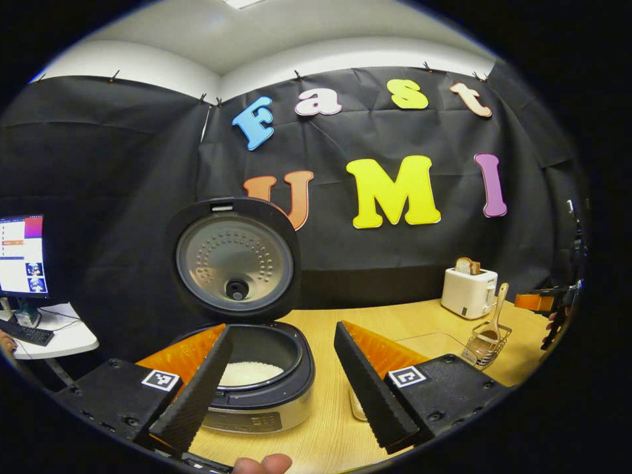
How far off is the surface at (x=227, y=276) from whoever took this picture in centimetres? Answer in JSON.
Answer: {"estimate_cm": 31.8}
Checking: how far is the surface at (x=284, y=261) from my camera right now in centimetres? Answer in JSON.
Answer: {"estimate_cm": 32.0}
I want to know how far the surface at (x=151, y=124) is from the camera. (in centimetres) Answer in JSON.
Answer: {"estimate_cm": 62.6}
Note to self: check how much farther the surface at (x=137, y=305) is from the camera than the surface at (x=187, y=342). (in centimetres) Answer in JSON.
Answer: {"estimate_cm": 49.6}
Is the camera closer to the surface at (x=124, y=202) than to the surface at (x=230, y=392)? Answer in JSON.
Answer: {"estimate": false}
